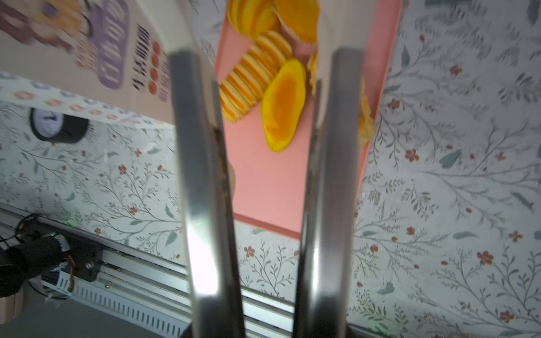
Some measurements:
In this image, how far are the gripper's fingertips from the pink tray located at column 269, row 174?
I'd put it at 221mm.

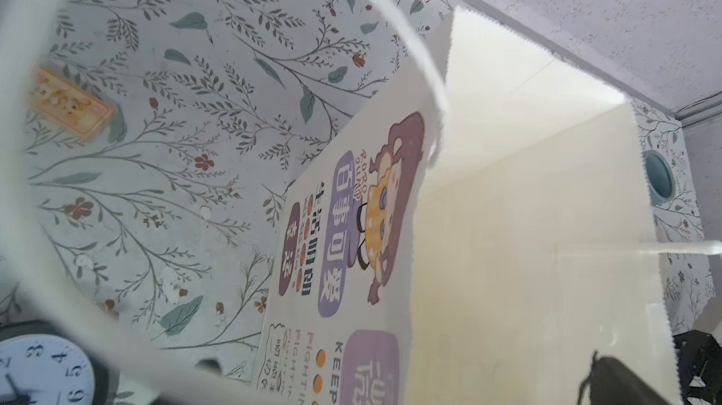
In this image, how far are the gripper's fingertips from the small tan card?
I'd put it at 345mm.

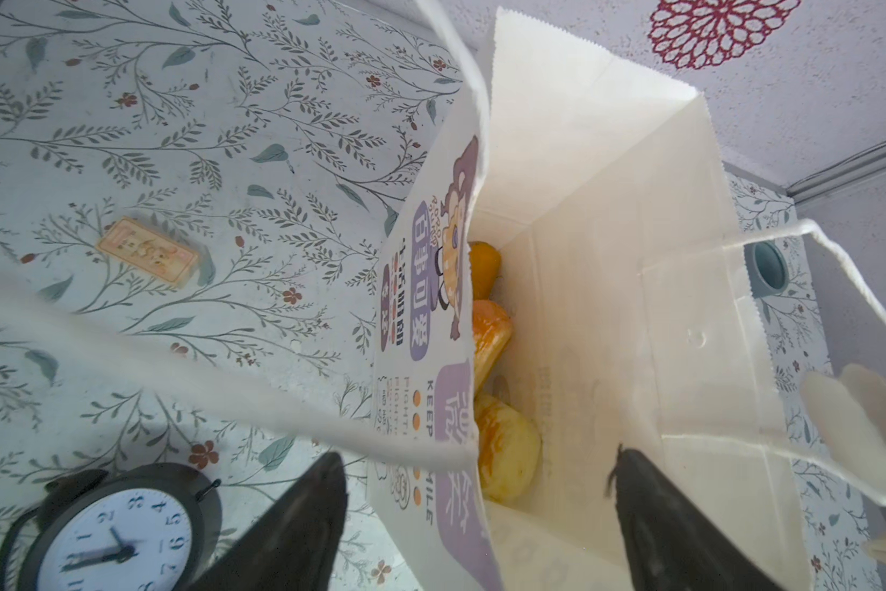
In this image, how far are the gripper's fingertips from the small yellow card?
I'd put it at 331mm.

